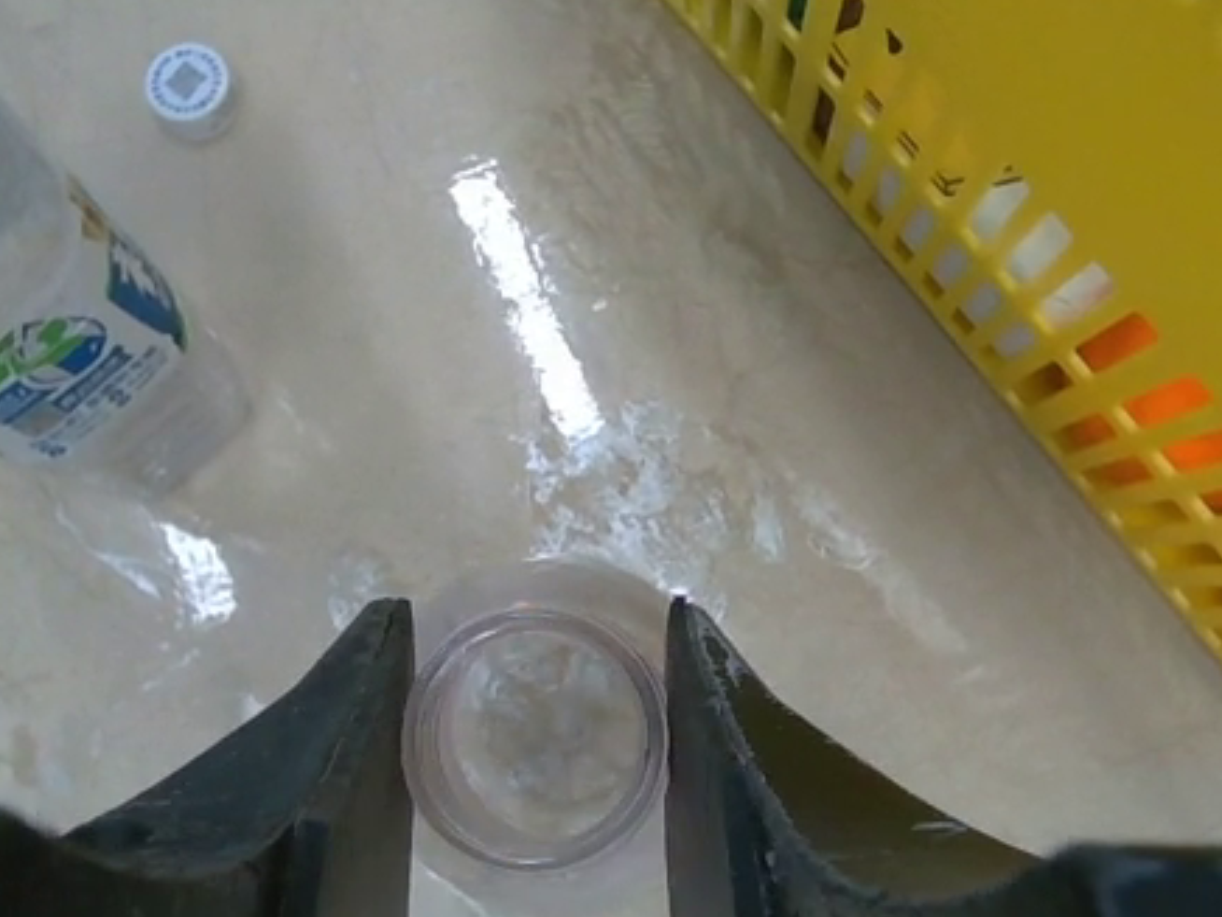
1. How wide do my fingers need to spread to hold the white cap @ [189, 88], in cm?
3.0cm, roughly.
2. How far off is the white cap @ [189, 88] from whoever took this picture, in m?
The white cap @ [189, 88] sits about 0.374m away.
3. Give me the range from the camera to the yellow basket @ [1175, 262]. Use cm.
The depth is 22.2cm.
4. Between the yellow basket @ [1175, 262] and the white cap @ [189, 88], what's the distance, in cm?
Around 30.7cm, point to point.
